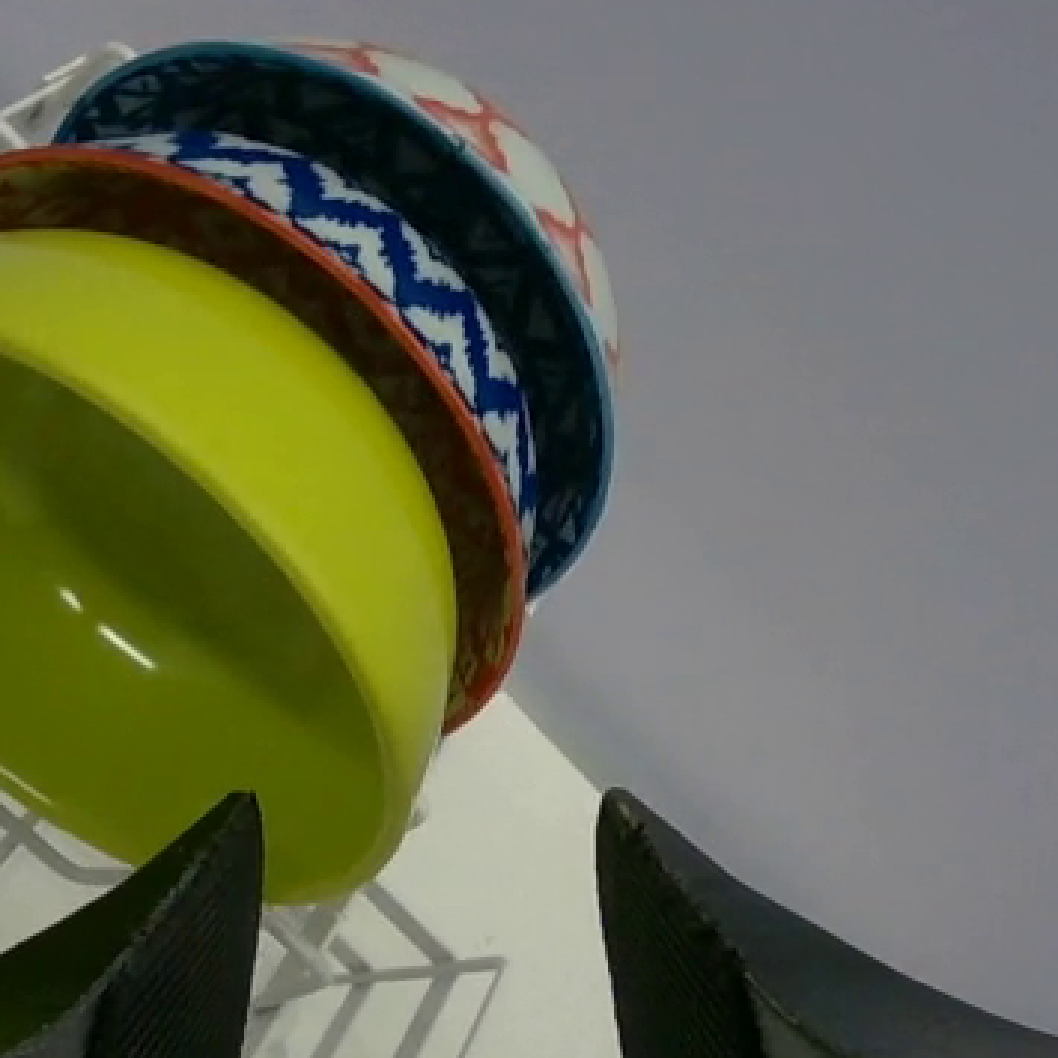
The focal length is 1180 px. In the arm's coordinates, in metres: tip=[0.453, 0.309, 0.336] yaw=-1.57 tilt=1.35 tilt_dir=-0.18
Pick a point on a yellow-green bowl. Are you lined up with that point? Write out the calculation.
Yellow-green bowl: at (90, 567)
Where the gripper would land if lowered straight down: (410, 792)
Gap right in the image ≈ -0.020 m
Gap up in the image ≈ 0.054 m
Image right, in the arm's axes = (cos(yaw), sin(yaw)) = (cos(-1.57), sin(-1.57)) = (0.001, -1.000)
Image up, in the arm's axes = (-sin(yaw), cos(yaw)) = (1.000, 0.001)
Move = gap right · image right + gap up · image up = -0.020 · (0.001, -1.000) + 0.054 · (1.000, 0.001) = (0.054, 0.020) m
Goal = tip + move = (0.453, 0.309) + (0.054, 0.020) = (0.507, 0.329) m
Length of the move = √(0.054² + 0.020²) = 0.058 m
Lined up (within 0.02 m)? 0.058 ≥ 0.02, so no
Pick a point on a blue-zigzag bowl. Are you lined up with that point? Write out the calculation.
Blue-zigzag bowl: at (359, 239)
Where the gripper would land if lowered straight down: (410, 792)
Gap right in the image ≈ -0.022 m
Gap up in the image ≈ 0.068 m
Image right, in the arm's axes = (cos(yaw), sin(yaw)) = (cos(-1.57), sin(-1.57)) = (0.001, -1.000)
Image up, in the arm's axes = (-sin(yaw), cos(yaw)) = (1.000, 0.001)
Move = gap right · image right + gap up · image up = -0.022 · (0.001, -1.000) + 0.068 · (1.000, 0.001) = (0.068, 0.022) m
Goal = tip + move = (0.453, 0.309) + (0.068, 0.022) = (0.521, 0.331) m
Length of the move = √(0.068² + 0.022²) = 0.071 m
Lined up (within 0.02 m)? 0.071 ≥ 0.02, so no
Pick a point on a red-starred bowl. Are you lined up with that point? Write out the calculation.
Red-starred bowl: at (502, 156)
Where the gripper would land if lowered straight down: (410, 792)
Gap right in the image ≈ 0.002 m
Gap up in the image ≈ 0.095 m
Image right, in the arm's axes = (cos(yaw), sin(yaw)) = (cos(-1.57), sin(-1.57)) = (0.001, -1.000)
Image up, in the arm's axes = (-sin(yaw), cos(yaw)) = (1.000, 0.001)
Move = gap right · image right + gap up · image up = 0.002 · (0.001, -1.000) + 0.095 · (1.000, 0.001) = (0.095, -0.002) m
Goal = tip + move = (0.453, 0.309) + (0.095, -0.002) = (0.548, 0.307) m
Length of the move = √(0.095² + (-0.002)²) = 0.095 m
Lined up (within 0.02 m)? 0.095 ≥ 0.02, so no
